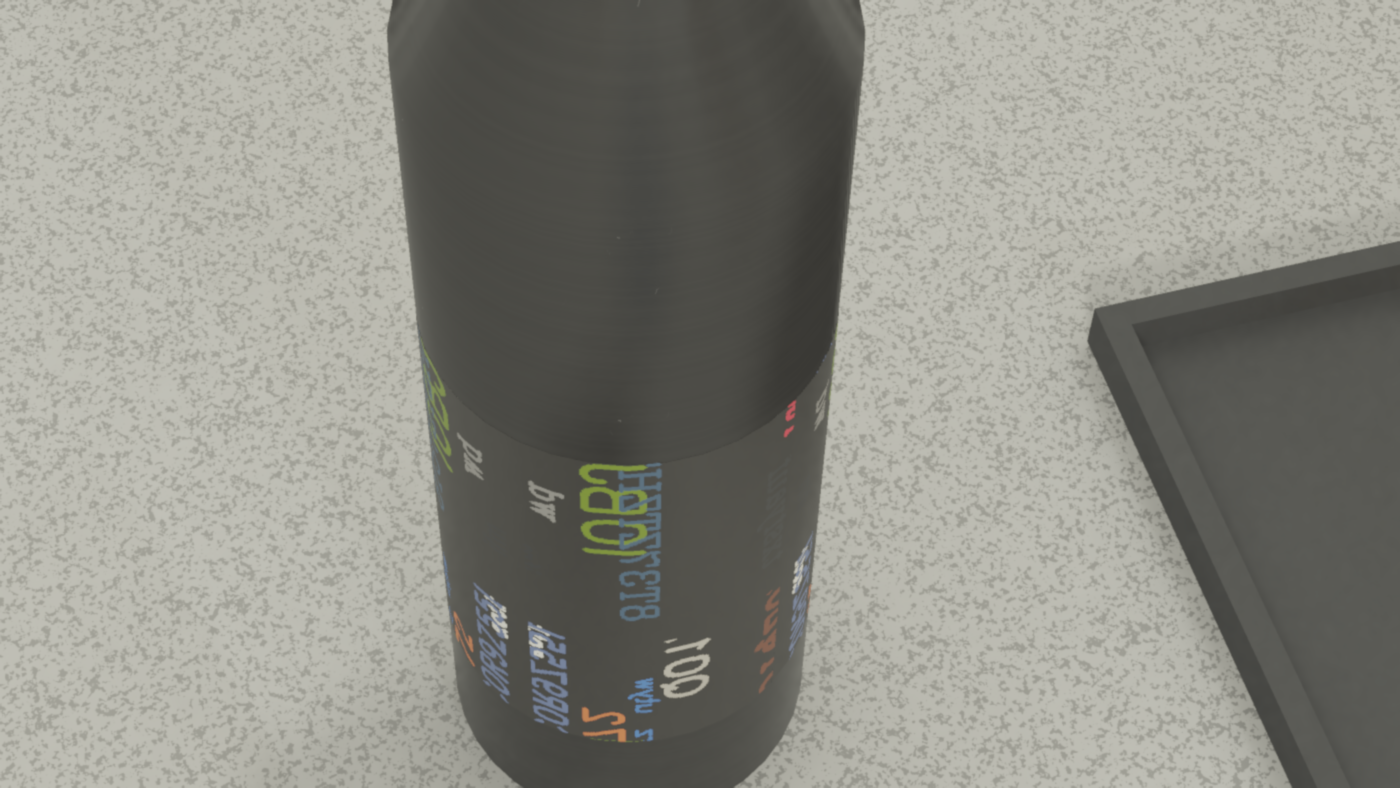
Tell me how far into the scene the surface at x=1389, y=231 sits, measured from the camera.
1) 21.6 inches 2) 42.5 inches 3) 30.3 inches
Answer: 3)
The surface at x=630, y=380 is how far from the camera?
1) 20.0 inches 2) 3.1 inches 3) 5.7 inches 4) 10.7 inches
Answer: 1)
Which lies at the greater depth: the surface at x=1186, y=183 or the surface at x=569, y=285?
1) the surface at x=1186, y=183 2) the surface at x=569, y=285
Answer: 1)
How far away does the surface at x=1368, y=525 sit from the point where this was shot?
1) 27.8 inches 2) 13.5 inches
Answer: 1)
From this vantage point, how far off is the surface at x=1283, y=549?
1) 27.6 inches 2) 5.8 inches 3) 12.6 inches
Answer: 1)
